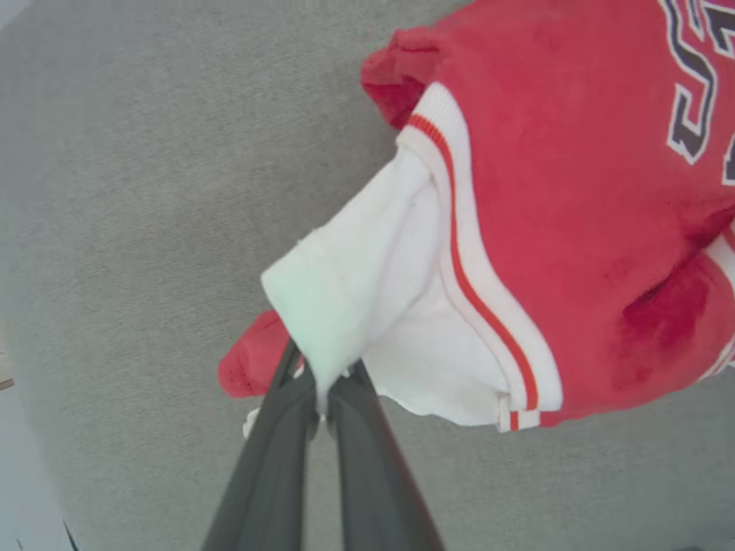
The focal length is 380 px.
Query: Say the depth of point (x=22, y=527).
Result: approx. 54 centimeters
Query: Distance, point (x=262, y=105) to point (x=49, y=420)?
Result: approx. 29 centimeters
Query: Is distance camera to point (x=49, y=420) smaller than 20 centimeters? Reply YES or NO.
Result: NO
